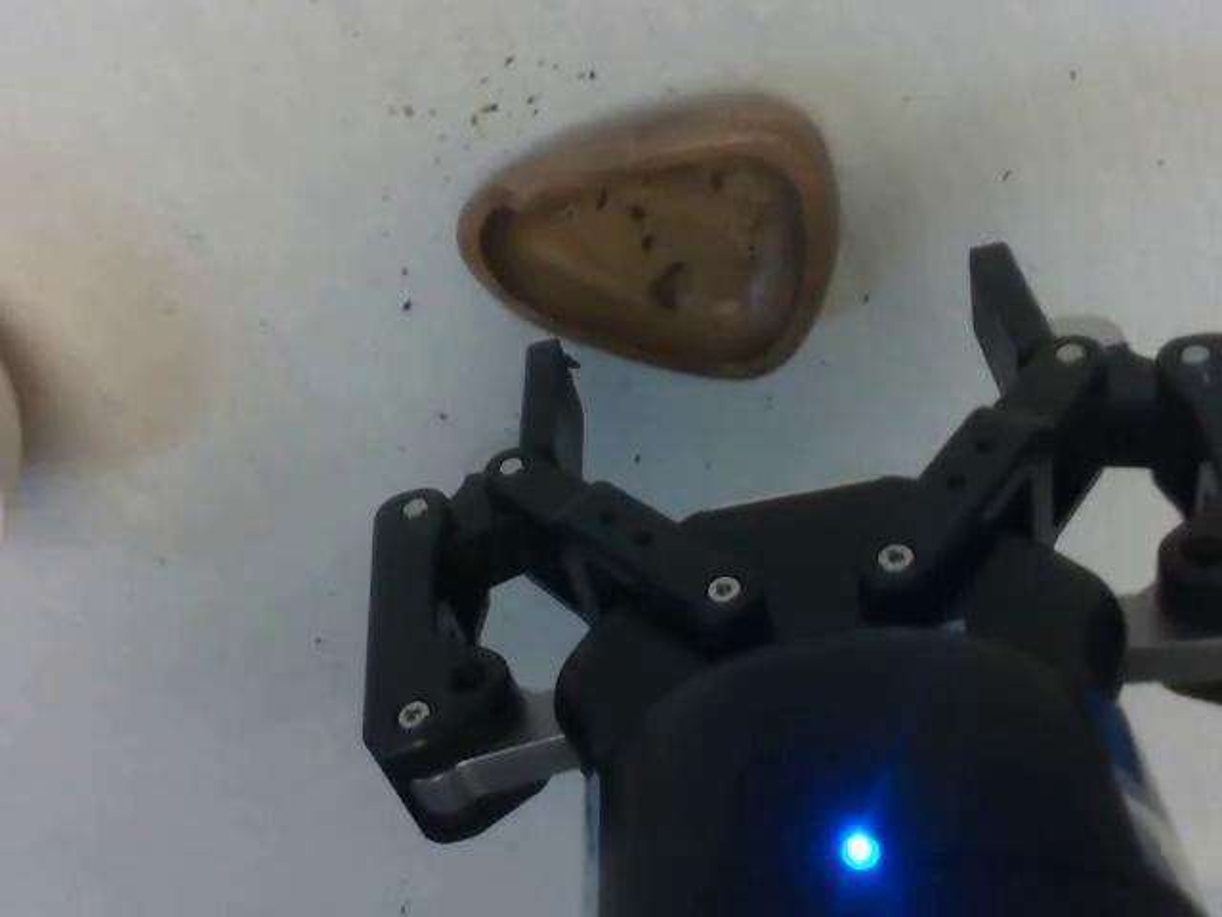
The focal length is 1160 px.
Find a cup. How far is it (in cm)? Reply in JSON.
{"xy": [661, 232], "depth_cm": 30.1}
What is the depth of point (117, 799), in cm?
51.9
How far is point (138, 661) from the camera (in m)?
0.451
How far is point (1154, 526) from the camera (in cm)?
37.6
